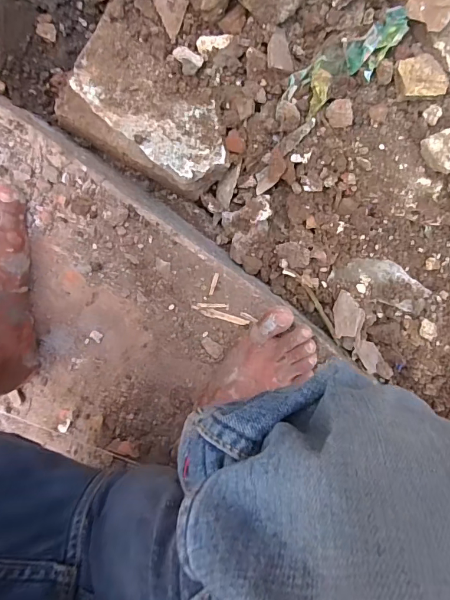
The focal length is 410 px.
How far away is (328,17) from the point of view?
16.98 inches

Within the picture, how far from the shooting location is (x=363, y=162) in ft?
1.524

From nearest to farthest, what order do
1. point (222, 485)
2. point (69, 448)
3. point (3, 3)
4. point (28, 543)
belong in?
point (222, 485) → point (28, 543) → point (3, 3) → point (69, 448)

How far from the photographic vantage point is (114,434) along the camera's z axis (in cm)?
58.3

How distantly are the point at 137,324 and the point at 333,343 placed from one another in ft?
0.802

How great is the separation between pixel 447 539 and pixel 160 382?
0.462 meters

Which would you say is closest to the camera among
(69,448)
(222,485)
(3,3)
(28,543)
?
(222,485)

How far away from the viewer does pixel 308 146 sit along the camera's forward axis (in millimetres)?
464

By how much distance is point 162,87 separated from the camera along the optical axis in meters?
0.460

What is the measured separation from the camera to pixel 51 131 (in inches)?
19.27

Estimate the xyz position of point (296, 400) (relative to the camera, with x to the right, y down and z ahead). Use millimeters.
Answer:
(35, 47, 205)

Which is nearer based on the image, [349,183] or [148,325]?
[349,183]

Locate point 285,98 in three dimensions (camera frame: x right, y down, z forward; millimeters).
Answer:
(71, -235, 454)

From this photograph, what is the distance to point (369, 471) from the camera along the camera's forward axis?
135 mm

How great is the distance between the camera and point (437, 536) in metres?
0.118

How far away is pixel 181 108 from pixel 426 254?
343 mm

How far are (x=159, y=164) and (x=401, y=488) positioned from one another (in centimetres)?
42.4

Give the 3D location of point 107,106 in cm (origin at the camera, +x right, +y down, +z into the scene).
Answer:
(-13.3, -22.0, 45.7)

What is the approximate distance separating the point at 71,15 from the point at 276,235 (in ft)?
1.172

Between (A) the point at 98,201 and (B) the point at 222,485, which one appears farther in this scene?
(A) the point at 98,201

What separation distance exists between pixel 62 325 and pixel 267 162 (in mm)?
327

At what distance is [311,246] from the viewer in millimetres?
502
